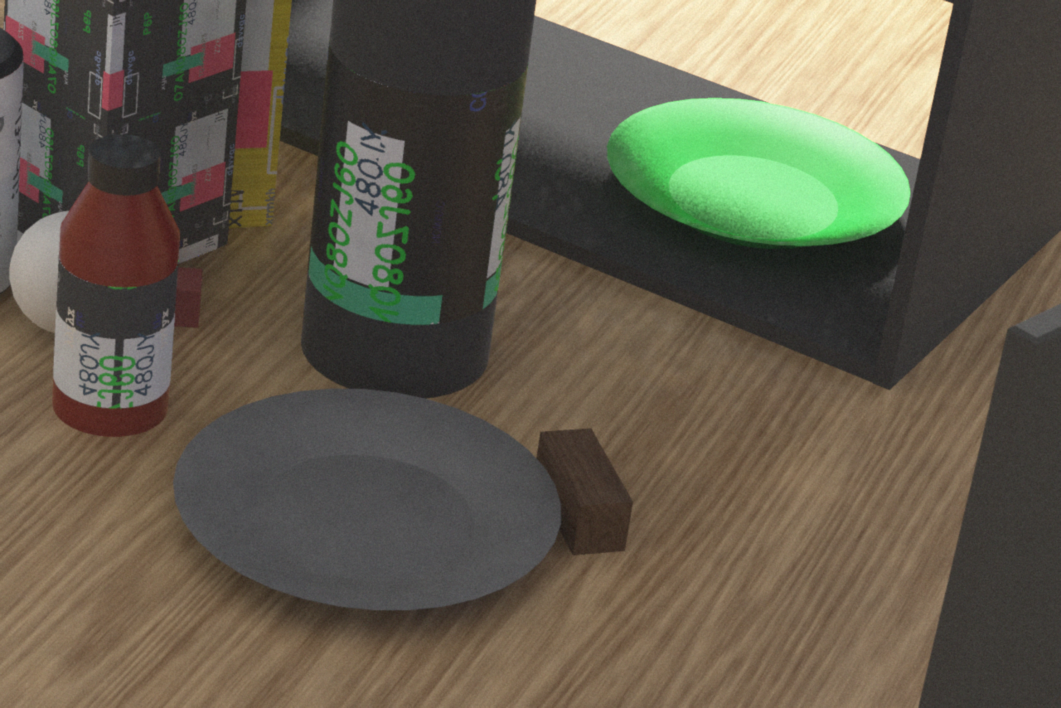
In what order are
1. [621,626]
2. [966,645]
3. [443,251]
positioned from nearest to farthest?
[966,645], [621,626], [443,251]

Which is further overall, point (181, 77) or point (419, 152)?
point (181, 77)

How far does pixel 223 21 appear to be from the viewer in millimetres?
1398

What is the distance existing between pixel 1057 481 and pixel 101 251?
663 mm

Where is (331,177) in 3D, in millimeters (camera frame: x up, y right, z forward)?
(78, -88, 1335)

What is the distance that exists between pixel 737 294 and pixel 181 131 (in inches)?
11.05

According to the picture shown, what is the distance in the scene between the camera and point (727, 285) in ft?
4.85

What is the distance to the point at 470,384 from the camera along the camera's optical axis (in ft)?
4.56

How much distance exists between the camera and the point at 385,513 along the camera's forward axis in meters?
1.29

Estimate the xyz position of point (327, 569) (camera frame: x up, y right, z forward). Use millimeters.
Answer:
(-89, -84, 1248)

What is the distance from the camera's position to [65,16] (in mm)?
1365

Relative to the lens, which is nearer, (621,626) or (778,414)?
(621,626)

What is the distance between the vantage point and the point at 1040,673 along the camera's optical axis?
0.73 metres

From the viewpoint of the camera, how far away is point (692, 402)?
1.40m

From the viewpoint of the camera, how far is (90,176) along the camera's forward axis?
1271 millimetres

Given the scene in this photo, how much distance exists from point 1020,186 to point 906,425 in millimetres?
162

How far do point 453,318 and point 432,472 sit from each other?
0.08 meters
